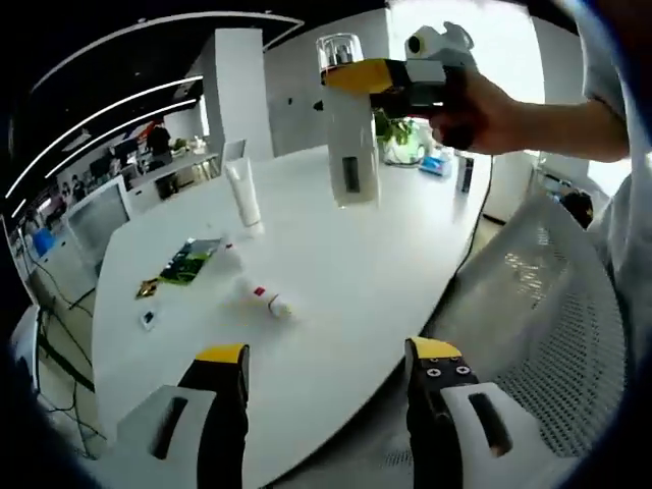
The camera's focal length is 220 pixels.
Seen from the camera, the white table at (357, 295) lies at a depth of 32cm.
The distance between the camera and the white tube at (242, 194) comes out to 42cm.
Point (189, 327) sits 28cm from the camera.
